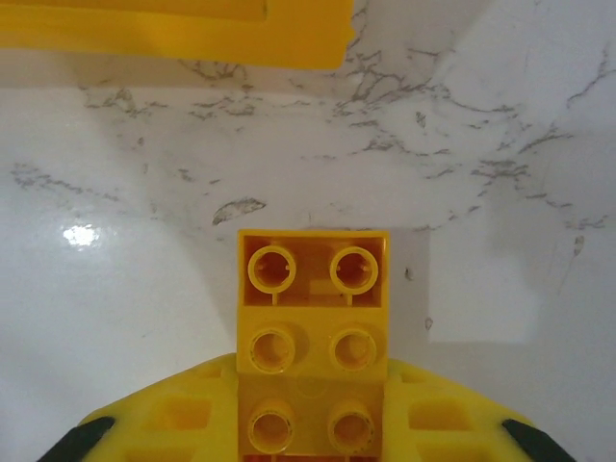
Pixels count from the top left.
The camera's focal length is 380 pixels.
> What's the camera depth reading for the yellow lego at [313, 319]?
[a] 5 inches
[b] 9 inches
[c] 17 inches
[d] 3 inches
[d] 3 inches
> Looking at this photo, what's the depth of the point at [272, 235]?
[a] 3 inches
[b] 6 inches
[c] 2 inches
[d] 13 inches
[a] 3 inches
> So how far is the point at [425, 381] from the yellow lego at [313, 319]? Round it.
1 inch
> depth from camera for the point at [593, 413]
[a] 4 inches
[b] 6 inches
[a] 4 inches
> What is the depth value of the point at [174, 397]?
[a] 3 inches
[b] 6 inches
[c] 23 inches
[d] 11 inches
[a] 3 inches
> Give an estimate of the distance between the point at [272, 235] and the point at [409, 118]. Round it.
2 inches
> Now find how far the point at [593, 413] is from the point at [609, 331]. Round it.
1 inch
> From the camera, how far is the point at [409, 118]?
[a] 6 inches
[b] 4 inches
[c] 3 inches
[b] 4 inches
